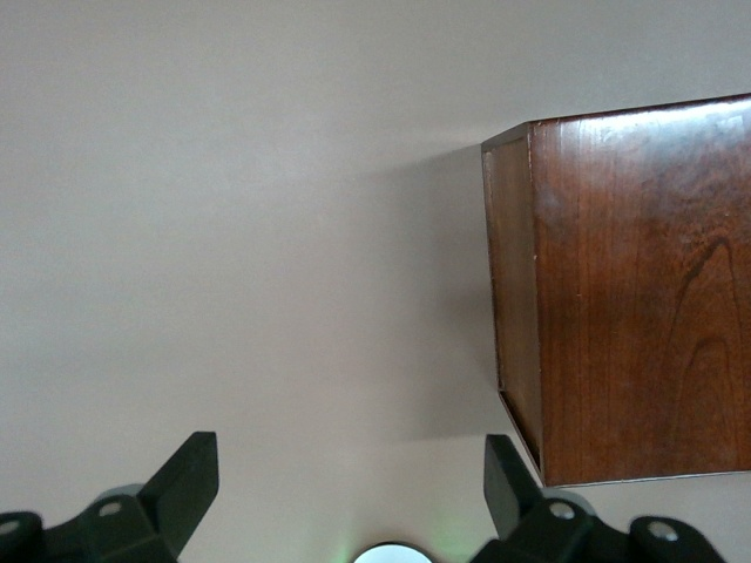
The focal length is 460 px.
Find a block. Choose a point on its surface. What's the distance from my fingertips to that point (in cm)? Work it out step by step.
Where the fingertips would meet: at (350, 458), depth ≈ 16.4 cm
Block: at (618, 210), depth ≈ 38.2 cm
Ahead = object depth − fingertip depth = 38.2 − 16.4 = 21.8 cm
Right of the fingertips ≈ 21.3 cm
Down from the fingertips ≈ -12.7 cm
Distance = √(ahead² + right² + down²) = √(21.8² + 21.3² + (-12.7)²) = 33.0 cm
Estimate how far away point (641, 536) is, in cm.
9.5
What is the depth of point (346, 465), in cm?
68.2
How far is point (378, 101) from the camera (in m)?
0.570
